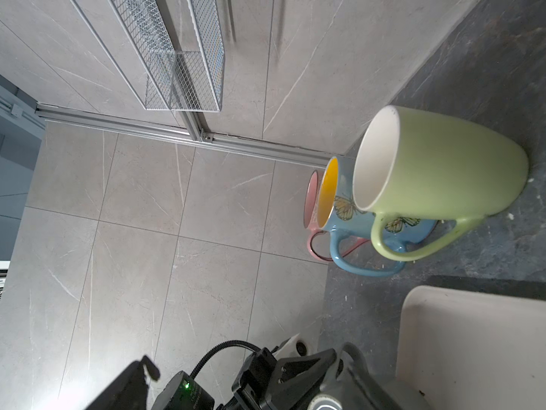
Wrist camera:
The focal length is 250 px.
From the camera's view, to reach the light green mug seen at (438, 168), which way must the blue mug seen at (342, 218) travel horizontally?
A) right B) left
A
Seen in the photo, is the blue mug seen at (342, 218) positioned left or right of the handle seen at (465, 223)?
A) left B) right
A
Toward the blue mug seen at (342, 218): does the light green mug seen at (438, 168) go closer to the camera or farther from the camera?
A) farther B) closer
A
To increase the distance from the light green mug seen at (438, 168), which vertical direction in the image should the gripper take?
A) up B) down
B
